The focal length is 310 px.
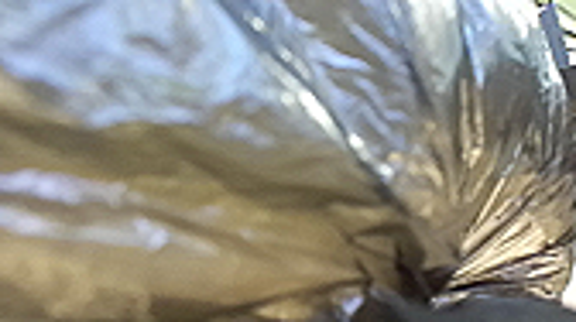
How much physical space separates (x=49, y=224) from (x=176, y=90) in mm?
45

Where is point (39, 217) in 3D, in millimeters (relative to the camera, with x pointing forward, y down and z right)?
(72, 13, -58)

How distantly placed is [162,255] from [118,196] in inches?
0.79

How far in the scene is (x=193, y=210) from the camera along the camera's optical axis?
0.091 m

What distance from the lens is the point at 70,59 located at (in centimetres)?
7.4

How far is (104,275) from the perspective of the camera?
0.260 feet

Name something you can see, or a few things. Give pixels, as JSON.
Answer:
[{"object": "trash bag", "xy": [217, 162]}]

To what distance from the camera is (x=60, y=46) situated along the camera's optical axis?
2.88 inches

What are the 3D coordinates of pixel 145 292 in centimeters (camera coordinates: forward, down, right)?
(8.5, 3.6, -3.9)

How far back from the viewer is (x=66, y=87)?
0.244 feet

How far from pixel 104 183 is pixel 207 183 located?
0.026m

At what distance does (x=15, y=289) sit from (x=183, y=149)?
0.050 m

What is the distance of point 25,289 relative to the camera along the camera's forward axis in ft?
0.237

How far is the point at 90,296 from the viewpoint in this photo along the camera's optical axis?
78 mm

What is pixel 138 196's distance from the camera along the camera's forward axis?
0.270 ft
